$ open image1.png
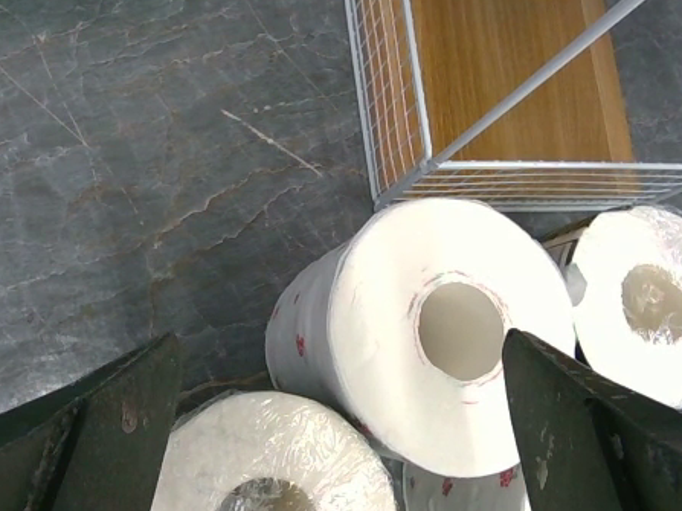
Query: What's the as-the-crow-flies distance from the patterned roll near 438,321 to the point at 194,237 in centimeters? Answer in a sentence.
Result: The distance is about 15.2 centimetres.
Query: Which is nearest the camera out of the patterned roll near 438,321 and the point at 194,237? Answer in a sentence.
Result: The patterned roll near 438,321 is closer to the camera.
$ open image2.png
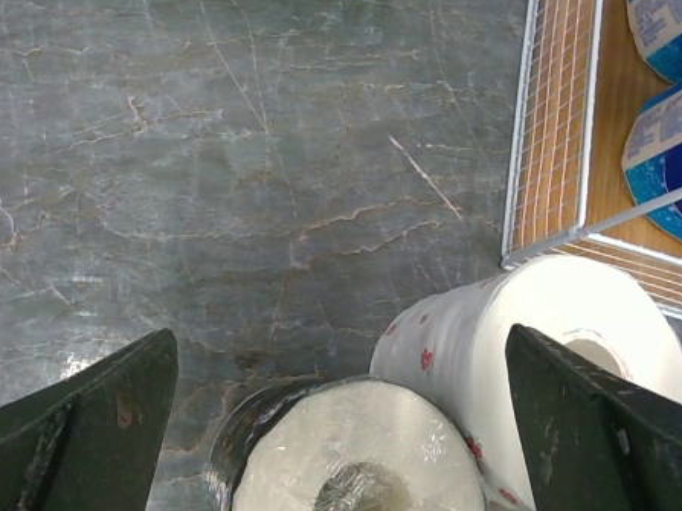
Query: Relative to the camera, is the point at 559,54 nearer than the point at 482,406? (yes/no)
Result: No.
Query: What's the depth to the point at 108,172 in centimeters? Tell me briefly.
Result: Roughly 32.0 centimetres from the viewpoint.
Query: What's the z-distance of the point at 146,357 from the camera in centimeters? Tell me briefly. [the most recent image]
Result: Somewhere near 12.9 centimetres.
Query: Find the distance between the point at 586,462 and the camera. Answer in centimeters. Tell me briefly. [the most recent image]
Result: 9.6 centimetres from the camera.
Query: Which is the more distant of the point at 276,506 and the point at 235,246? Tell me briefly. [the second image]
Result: Looks like the point at 235,246.
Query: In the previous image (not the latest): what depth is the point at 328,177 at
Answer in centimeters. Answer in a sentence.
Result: It's roughly 35.4 centimetres from the lens.
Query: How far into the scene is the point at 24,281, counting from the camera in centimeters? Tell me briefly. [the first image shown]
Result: 29.4 centimetres from the camera.
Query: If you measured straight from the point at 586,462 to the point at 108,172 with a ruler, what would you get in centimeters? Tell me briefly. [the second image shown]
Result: About 28.8 centimetres.
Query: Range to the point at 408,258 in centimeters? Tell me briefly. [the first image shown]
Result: 23.1 centimetres from the camera.
